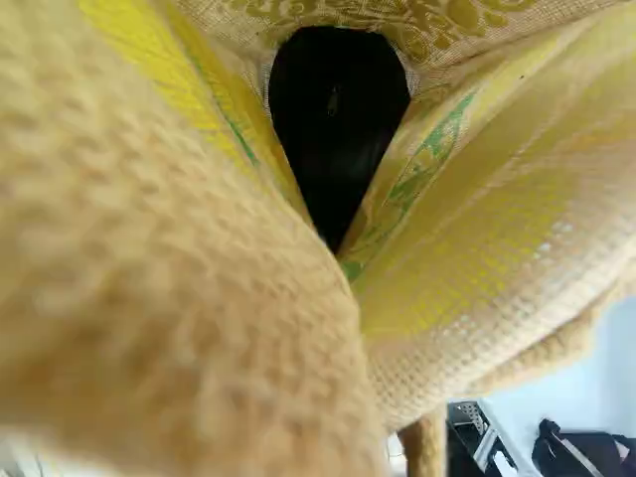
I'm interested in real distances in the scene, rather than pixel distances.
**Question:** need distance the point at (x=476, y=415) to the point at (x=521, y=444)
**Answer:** About 653 millimeters

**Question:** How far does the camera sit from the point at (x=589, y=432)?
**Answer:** About 892 millimeters

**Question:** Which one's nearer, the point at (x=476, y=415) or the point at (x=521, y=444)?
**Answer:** The point at (x=476, y=415)

